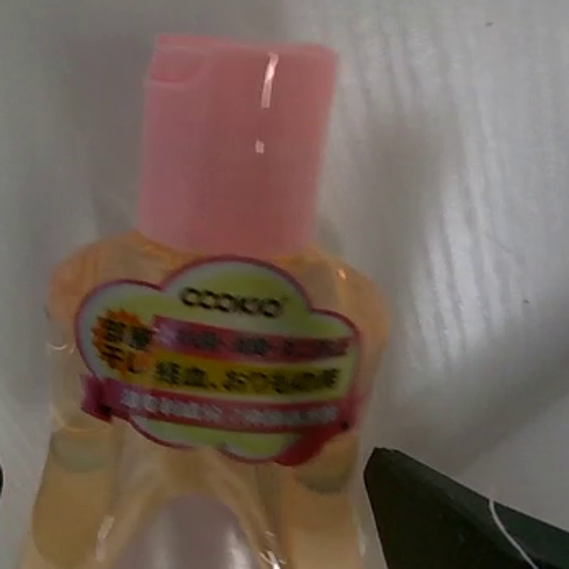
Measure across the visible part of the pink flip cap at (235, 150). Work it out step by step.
Actual size ~ 3.0 cm
Edges: (228, 254), (243, 44)
Size in pixels = sqrt((243 - 228)**2 + (254 - 44)**2) = 211 px
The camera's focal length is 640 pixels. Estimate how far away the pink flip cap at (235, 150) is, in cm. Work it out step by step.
Distance from the camera = focal length * actual size / size in pixels = 640 * 3.0 / 211 = 9.1 cm
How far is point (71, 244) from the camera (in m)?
0.145
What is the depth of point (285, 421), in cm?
10.3
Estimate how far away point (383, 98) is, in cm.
12.5
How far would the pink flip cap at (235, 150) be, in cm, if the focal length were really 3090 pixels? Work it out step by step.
Distance from the camera = focal length * actual size / size in pixels = 3090 * 3.0 / 211 = 43.9 cm
